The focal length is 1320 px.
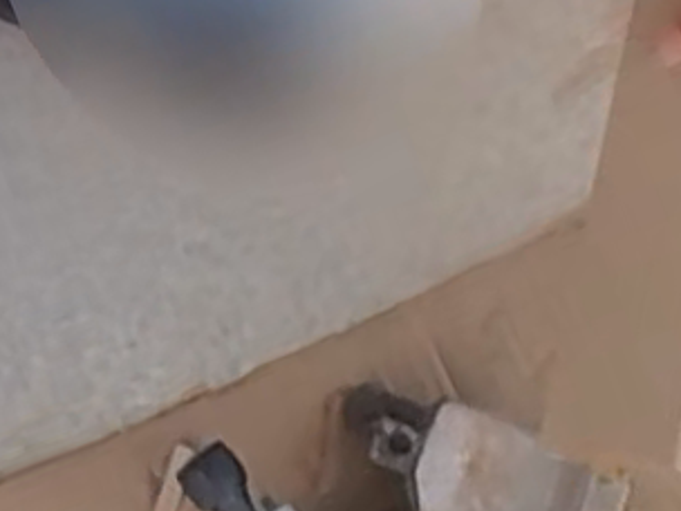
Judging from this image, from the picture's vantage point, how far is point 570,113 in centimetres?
98.5

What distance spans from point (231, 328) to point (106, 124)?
173 millimetres

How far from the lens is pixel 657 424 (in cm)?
90.6

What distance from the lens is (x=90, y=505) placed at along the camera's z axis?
891mm

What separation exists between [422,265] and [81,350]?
0.246 meters

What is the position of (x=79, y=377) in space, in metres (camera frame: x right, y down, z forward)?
(-0.181, 0.084, 0.905)

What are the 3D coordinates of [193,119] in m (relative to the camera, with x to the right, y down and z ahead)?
(-0.106, -0.097, 0.938)

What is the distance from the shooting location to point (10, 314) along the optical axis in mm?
914

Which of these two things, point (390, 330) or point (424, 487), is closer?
point (424, 487)

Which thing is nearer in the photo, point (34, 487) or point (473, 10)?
point (34, 487)

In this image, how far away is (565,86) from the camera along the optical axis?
3.249ft

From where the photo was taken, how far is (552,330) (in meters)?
0.932

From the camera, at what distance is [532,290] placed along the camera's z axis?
942mm

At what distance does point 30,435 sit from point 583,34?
502mm

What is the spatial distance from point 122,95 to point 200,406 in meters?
0.230

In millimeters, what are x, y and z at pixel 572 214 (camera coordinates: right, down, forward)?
(165, -30, 954)

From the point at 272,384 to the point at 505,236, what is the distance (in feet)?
0.656

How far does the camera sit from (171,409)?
0.902m

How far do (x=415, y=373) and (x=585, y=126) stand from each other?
0.227m

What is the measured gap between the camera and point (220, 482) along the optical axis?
2.631ft
